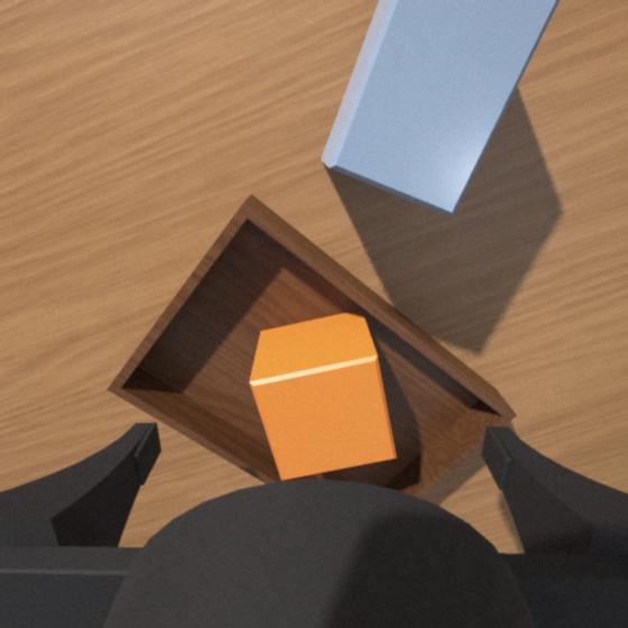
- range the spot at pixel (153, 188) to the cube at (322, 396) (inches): 4.0
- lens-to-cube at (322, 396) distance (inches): 5.8
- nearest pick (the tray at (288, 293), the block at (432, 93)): block
